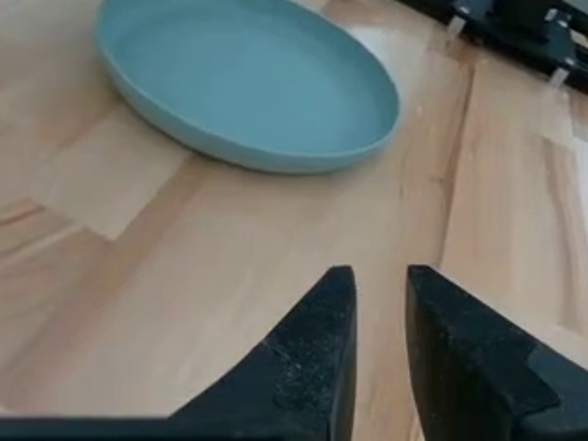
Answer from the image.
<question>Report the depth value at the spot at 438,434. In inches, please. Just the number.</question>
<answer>3.3</answer>
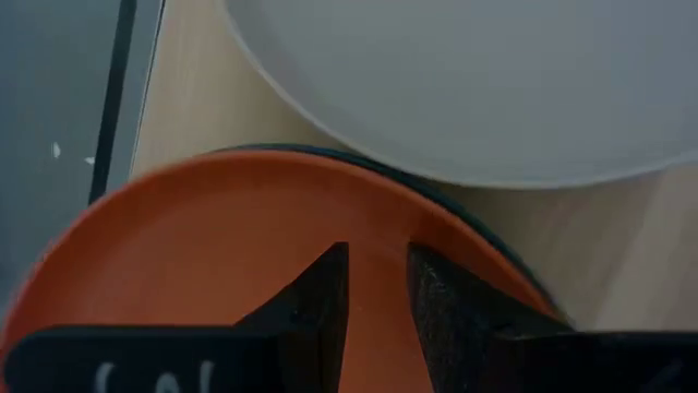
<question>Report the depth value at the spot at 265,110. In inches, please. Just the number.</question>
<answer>4.8</answer>
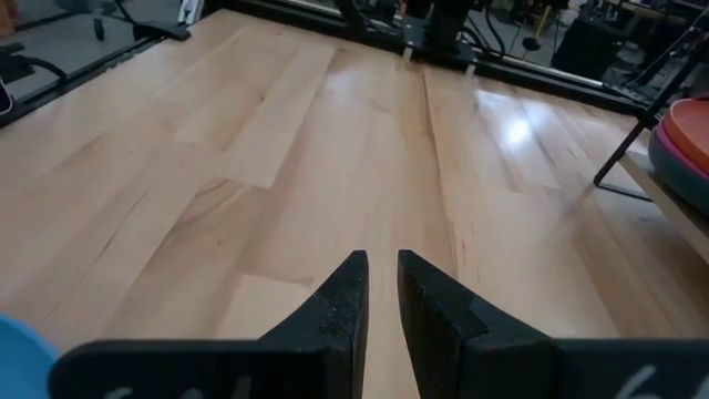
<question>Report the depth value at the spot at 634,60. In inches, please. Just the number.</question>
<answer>133.4</answer>
